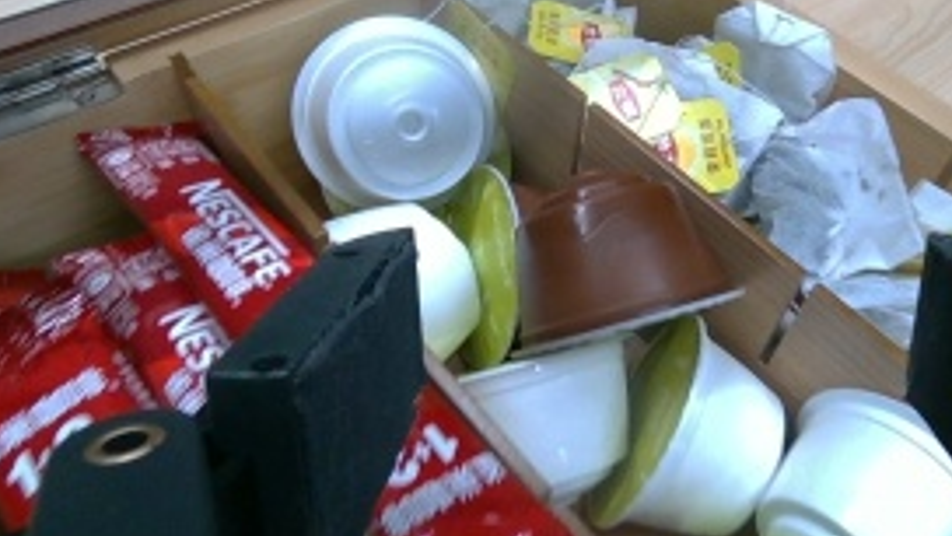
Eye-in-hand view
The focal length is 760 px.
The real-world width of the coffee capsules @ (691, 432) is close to 33 mm.
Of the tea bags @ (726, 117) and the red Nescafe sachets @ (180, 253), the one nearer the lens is the red Nescafe sachets.
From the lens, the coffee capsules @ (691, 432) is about 155 mm away.
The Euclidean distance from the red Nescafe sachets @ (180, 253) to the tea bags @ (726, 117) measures 136 mm.
